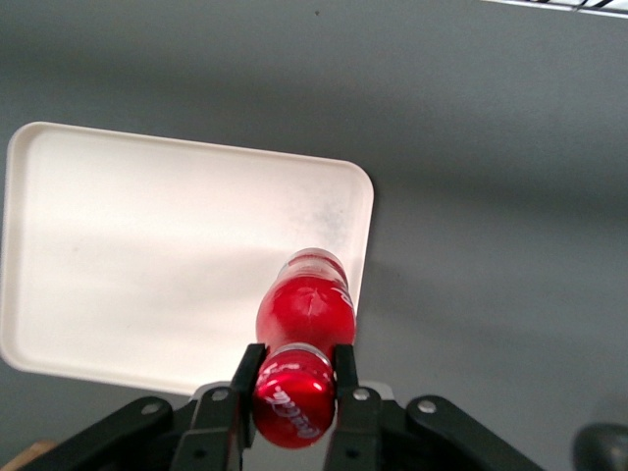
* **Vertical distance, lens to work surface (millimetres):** 400
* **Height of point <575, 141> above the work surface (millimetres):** 0
